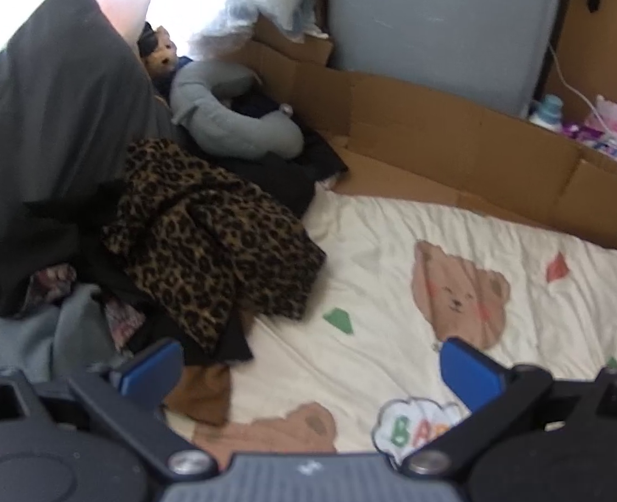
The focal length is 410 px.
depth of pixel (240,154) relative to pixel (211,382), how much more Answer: 0.150 m.
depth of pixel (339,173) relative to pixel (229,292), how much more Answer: 0.278 m.
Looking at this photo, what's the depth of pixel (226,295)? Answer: 0.619 m.
